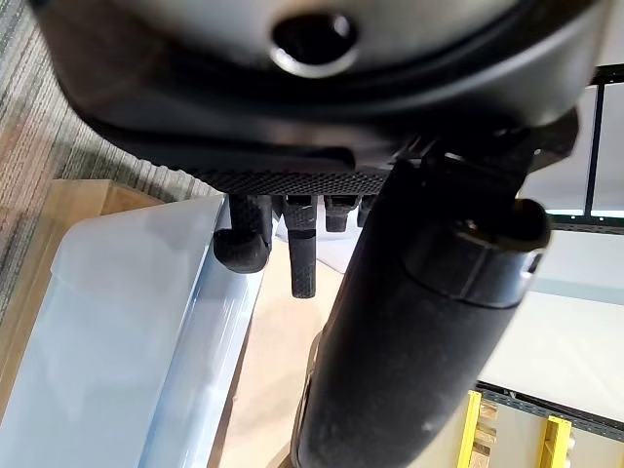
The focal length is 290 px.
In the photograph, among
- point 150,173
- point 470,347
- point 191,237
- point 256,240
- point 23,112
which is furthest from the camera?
point 150,173

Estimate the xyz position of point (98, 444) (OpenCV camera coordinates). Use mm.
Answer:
(-136, 119, 176)

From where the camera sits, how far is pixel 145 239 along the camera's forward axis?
20.9 cm

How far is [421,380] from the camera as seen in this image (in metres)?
0.065

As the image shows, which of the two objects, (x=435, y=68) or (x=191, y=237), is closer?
(x=435, y=68)

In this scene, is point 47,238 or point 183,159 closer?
point 183,159

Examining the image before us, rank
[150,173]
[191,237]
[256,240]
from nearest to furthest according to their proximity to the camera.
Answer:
[256,240] < [191,237] < [150,173]

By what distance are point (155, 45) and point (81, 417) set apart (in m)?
0.237

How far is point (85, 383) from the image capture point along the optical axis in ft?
0.633

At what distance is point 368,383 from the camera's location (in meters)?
0.068

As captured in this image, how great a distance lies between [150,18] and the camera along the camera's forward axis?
4.1 centimetres

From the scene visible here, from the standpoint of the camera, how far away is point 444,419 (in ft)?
0.233

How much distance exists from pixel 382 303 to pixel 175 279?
153 mm

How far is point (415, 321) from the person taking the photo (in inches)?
2.40

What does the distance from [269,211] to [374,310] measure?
8.1cm

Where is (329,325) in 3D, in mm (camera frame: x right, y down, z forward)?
(1, 20, 75)

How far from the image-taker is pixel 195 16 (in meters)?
0.042

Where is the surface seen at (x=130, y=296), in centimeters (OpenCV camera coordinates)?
(-13.0, 3.4, 19.8)

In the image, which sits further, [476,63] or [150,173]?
[150,173]

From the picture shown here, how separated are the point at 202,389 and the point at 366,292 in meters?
0.125

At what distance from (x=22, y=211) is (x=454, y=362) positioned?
1.784 ft

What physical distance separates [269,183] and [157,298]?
0.138 m

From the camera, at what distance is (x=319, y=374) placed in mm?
77
